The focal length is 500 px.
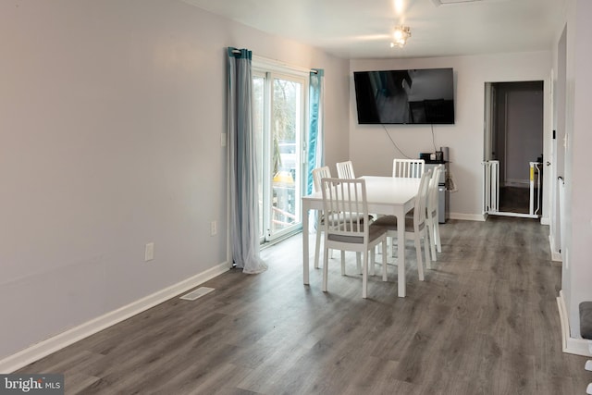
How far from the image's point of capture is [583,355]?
288cm

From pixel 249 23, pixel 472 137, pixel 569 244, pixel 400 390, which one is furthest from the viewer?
pixel 472 137

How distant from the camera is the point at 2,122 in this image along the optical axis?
268 cm

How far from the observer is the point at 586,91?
9.14 ft

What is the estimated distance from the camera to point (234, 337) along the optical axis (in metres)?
3.20

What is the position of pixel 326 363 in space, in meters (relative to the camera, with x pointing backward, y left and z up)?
(-2.83, -0.17, -0.93)

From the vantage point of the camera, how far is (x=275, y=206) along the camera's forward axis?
5996 mm

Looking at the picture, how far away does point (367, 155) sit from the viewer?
7.91m

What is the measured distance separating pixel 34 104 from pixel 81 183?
57 centimetres

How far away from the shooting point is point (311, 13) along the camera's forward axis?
4.60 metres

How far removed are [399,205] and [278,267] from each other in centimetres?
147

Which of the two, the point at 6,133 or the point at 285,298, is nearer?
the point at 6,133

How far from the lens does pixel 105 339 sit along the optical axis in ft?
10.4

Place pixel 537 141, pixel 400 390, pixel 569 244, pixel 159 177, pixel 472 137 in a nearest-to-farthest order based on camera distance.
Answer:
pixel 400 390
pixel 569 244
pixel 159 177
pixel 472 137
pixel 537 141

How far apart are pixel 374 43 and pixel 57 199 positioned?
437 centimetres

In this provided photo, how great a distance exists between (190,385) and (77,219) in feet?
4.28

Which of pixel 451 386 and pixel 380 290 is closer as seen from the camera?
pixel 451 386

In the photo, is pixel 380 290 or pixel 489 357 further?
pixel 380 290

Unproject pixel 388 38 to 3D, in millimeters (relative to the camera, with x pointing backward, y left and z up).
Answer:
(-5848, -1073, 1855)

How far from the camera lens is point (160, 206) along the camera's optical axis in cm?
390

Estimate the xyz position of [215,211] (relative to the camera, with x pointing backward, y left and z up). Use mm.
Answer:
(-4590, 741, -127)

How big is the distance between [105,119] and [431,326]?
2578 mm

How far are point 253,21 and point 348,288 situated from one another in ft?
8.76
